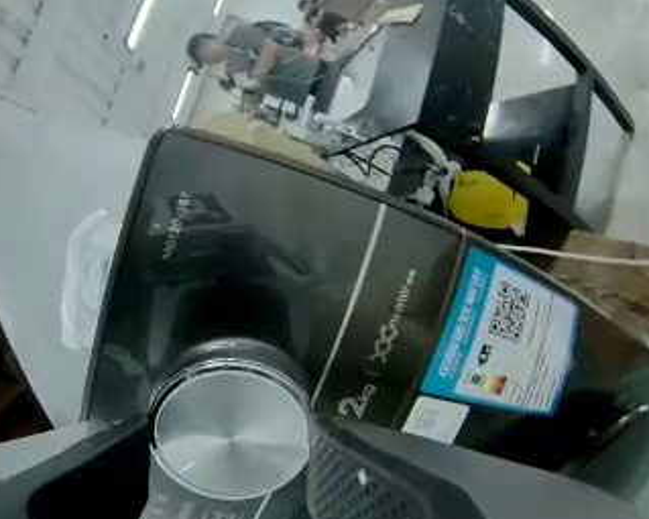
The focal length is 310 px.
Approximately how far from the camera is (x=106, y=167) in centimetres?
132.5

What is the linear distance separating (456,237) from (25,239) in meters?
1.843

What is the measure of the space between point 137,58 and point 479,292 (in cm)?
467.2

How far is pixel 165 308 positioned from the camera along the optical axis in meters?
0.100

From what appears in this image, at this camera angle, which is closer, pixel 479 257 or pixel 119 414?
pixel 119 414

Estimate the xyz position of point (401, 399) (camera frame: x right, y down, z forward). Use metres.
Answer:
(0.036, 0.060, 0.132)

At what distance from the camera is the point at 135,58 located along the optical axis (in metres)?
3.119

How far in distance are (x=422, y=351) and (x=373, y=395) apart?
1.10 inches

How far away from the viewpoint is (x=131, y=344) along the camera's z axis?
0.318 ft

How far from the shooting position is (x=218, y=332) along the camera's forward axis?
0.385 ft

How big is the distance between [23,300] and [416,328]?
1.871 metres

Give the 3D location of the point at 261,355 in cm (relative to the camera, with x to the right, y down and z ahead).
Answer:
(-2.0, 3.1, 9.7)

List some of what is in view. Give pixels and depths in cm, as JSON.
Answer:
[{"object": "round silver dial", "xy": [226, 436], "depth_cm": 8.8}]

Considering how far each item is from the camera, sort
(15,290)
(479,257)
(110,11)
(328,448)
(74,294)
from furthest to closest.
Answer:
(110,11) → (15,290) → (74,294) → (479,257) → (328,448)

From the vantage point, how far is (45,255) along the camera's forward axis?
115.3cm

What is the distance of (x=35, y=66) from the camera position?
1394 millimetres

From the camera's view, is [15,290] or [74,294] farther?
[15,290]

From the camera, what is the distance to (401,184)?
150.5cm
